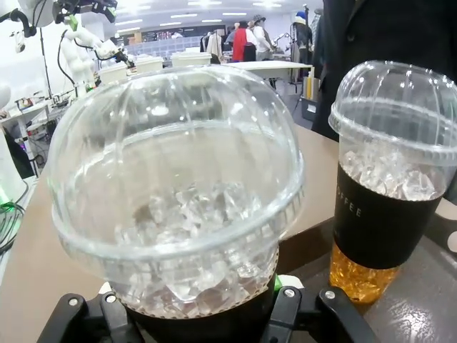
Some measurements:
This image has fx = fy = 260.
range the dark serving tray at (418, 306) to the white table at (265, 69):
2127 mm
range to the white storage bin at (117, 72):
643 mm
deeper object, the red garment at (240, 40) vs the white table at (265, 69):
the red garment
